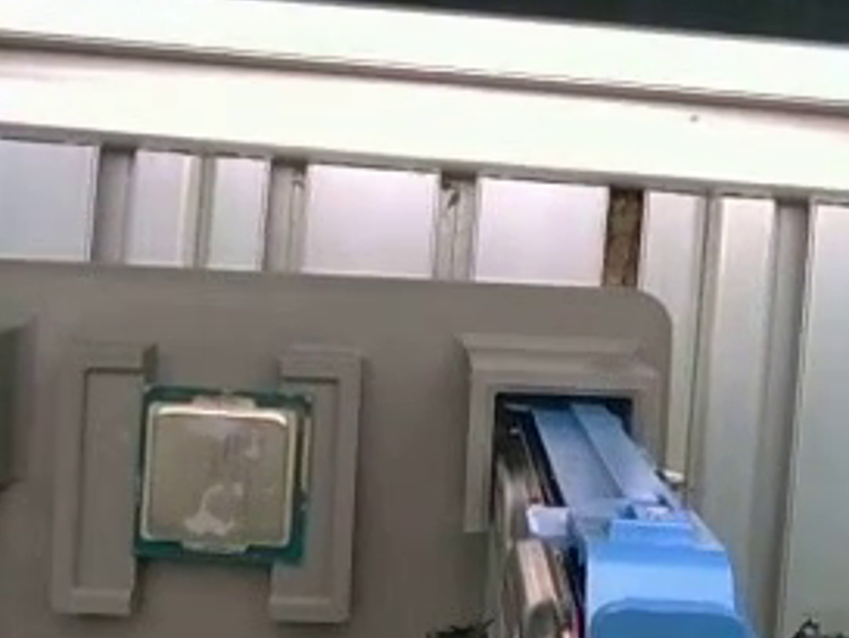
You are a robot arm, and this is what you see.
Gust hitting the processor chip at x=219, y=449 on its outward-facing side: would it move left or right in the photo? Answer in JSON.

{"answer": "right"}

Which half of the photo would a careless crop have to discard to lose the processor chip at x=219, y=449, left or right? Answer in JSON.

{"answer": "left"}

